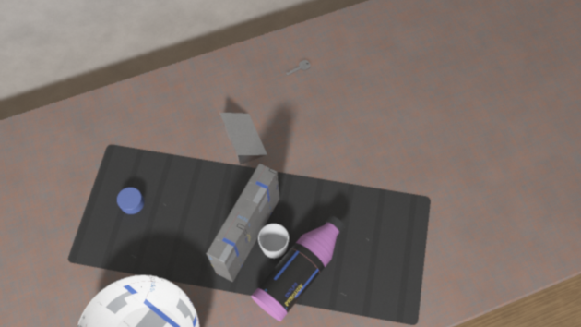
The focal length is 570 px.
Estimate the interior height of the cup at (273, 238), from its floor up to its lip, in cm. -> 3.7
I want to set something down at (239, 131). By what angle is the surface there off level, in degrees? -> 36
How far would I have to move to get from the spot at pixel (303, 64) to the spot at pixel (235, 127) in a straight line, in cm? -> 19.4
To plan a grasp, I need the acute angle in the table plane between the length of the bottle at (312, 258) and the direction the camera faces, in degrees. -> 41
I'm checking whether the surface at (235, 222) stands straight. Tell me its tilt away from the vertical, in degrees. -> 90
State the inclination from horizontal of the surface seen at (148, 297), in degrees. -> 43
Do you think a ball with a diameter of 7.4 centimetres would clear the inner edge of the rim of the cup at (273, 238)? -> No
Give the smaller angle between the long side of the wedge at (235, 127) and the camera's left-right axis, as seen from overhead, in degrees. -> 68
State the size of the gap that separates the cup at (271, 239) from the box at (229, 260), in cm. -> 0.7
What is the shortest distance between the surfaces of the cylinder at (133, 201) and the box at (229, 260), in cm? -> 17.2
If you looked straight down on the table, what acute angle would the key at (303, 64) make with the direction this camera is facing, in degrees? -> 62
